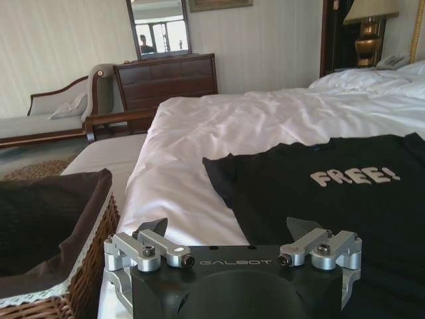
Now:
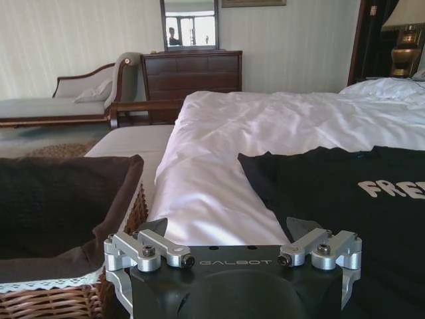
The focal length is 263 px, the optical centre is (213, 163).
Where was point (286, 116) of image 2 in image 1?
[253, 116]
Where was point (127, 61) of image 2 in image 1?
[100, 73]
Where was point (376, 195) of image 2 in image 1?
[325, 184]
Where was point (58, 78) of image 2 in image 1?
[32, 96]
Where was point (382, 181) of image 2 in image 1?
[332, 171]
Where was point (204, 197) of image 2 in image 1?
[166, 203]
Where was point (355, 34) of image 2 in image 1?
[322, 29]
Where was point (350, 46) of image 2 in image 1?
[319, 40]
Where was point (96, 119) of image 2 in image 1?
[74, 134]
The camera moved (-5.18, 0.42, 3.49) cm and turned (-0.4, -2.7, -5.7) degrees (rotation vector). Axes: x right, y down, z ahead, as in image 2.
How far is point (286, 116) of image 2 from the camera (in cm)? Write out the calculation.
Same point in image 1: (253, 116)
Lens distortion: small
With the camera's turn undone = (253, 116) rotated by (0.4, 2.7, 5.7) degrees = (270, 119)
Shift in x = 270 − 286 = -16 px
Pixels from centre = 270 − 213 = 57 px
Depth = (focal length × move right − pixels from centre × move ahead) / shift = (263 × (-5.18) − 57 × 3.49) / (-16) = (-1362.34 − 198.93) / (-16) = -1561.27 / (-16) = 97.6 cm
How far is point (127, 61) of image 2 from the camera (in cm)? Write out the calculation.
Same point in image 1: (100, 73)
Lens distortion: small
With the camera's turn undone = (100, 73) rotated by (0.4, 2.7, 5.7) degrees = (123, 63)
Shift in x = 123 − 127 = -4 px, too small to triangulate
Depth ≈ 266.8 cm
